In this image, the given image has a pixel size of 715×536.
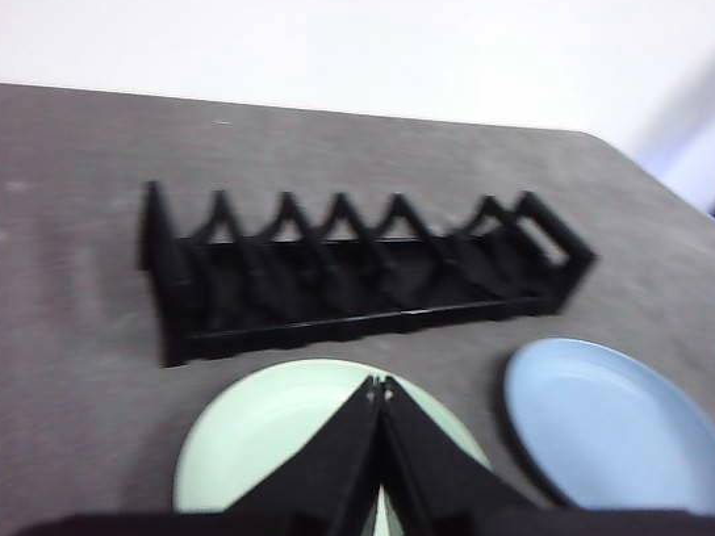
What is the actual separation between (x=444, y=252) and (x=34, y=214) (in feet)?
1.12

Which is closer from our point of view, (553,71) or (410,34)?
(410,34)

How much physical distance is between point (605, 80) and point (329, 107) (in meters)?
0.54

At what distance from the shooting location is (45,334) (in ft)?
1.36

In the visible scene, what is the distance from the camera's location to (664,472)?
0.48 m

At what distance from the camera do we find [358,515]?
0.10m

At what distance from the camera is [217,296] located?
0.46m

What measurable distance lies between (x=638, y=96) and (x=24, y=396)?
1128mm

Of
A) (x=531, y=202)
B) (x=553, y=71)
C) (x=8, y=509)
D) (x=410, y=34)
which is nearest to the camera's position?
(x=8, y=509)

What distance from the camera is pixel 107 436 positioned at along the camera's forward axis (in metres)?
0.37

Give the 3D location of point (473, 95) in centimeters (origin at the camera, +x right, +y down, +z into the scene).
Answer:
(18.6, -27.6, 95.1)

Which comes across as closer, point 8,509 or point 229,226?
point 8,509

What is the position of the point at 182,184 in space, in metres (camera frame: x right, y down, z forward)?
(-0.174, -0.083, 0.604)

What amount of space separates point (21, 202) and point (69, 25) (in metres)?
0.24

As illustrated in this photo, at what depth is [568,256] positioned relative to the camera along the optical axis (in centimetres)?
58.5

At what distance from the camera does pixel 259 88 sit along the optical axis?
0.78m

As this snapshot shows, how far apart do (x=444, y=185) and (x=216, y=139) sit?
11.35 inches

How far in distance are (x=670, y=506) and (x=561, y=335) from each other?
0.603ft

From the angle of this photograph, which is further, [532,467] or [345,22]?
[345,22]

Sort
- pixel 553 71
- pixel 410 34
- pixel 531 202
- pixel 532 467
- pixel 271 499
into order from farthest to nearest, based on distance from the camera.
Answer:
pixel 553 71 > pixel 410 34 > pixel 531 202 > pixel 532 467 > pixel 271 499

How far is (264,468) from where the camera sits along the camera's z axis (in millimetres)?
382

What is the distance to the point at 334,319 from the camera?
47.7 cm

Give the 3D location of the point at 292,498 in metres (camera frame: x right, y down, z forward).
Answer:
(-0.009, 0.031, 0.081)
